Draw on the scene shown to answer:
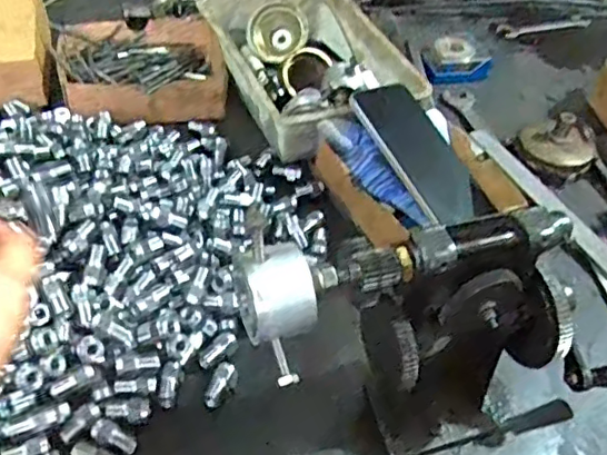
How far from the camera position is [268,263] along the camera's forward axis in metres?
0.309

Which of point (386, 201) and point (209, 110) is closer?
point (386, 201)

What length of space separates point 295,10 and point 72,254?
0.430m

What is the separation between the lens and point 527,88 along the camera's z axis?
0.781 m

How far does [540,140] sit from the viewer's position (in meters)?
0.678

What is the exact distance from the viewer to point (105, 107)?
2.097 ft

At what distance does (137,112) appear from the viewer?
25.37 inches

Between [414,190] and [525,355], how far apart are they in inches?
7.51

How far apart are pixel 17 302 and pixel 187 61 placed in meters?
0.477

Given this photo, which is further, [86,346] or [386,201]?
[386,201]

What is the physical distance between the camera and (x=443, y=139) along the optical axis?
622mm

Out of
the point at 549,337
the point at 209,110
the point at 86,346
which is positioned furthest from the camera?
the point at 209,110

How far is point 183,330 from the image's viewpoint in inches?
18.27

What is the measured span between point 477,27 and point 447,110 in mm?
226

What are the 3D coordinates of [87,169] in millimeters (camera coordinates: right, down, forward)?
(-184, -49, 542)

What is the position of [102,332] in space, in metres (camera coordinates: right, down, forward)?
(-0.139, 0.072, 0.441)

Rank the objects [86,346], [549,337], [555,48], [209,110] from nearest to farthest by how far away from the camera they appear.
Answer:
[549,337]
[86,346]
[209,110]
[555,48]

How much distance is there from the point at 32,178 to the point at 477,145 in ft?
1.424

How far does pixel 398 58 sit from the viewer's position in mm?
686

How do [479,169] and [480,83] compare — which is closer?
[479,169]

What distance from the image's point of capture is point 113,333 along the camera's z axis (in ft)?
1.440

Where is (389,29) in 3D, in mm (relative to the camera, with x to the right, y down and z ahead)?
(106, -244, 804)

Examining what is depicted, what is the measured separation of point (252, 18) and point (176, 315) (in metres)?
0.420
